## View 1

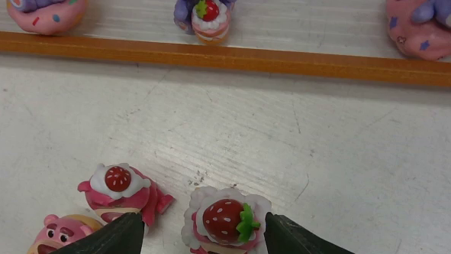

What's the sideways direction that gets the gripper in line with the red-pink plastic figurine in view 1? left
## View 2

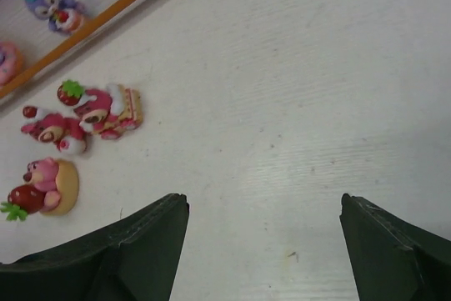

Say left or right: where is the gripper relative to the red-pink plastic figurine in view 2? right
